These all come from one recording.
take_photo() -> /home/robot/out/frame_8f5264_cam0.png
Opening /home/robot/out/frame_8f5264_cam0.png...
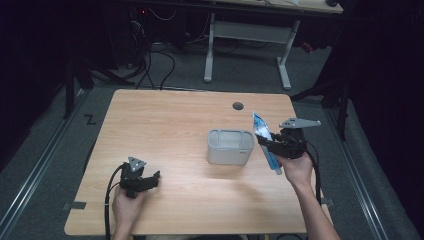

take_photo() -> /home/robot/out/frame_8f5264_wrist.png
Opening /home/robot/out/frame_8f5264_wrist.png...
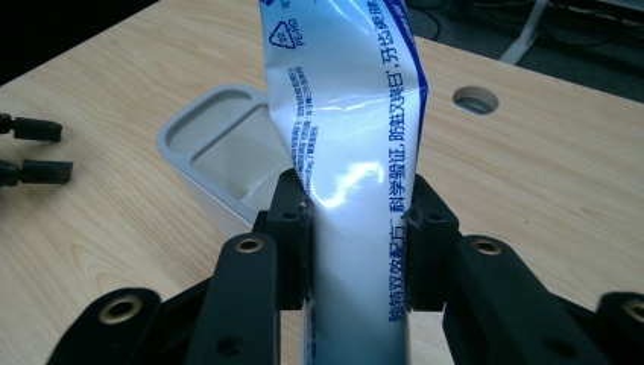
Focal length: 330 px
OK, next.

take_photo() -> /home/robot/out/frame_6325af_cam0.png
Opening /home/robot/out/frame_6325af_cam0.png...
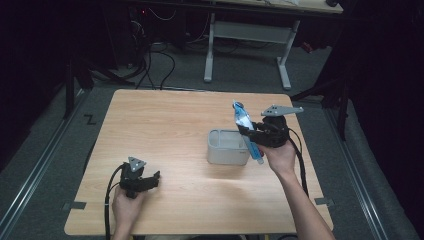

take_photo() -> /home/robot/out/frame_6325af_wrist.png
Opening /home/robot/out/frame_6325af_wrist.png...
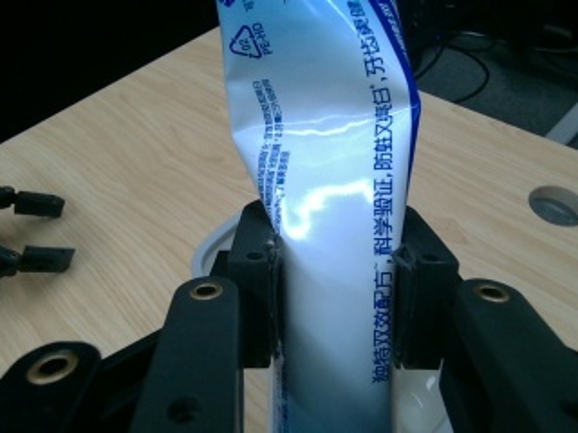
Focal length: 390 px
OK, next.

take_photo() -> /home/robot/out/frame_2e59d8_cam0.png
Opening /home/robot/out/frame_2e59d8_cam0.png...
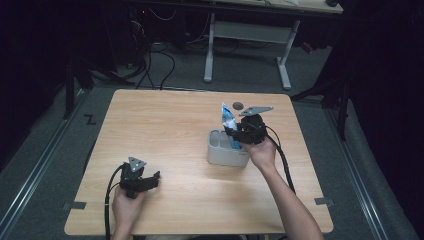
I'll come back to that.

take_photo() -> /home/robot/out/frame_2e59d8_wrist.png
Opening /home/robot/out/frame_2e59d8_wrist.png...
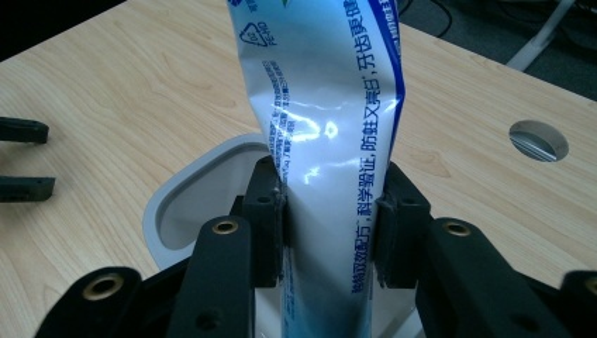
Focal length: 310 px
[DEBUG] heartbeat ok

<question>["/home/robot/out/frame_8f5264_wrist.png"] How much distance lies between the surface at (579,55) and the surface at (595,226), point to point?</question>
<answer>159.8 cm</answer>
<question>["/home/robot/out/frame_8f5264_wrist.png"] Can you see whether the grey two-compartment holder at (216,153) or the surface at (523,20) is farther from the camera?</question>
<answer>the surface at (523,20)</answer>
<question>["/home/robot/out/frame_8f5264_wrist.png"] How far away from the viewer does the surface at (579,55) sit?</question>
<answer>144.7 cm</answer>
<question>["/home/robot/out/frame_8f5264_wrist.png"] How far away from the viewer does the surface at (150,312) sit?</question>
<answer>5.5 cm</answer>
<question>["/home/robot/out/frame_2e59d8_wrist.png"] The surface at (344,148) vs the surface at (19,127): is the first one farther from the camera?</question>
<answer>no</answer>
